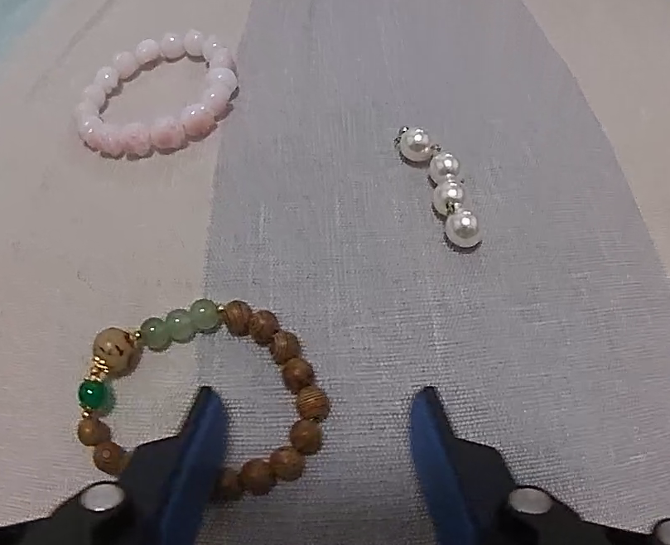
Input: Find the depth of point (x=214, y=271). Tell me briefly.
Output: 0.145 m or so.
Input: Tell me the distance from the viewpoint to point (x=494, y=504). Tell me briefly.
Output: About 0.078 m from the camera.
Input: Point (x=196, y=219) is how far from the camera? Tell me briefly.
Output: Maybe 0.155 m.
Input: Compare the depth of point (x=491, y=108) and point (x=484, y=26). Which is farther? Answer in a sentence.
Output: Point (x=484, y=26) is farther.
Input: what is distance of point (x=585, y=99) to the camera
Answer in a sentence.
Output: The depth is 0.191 m.
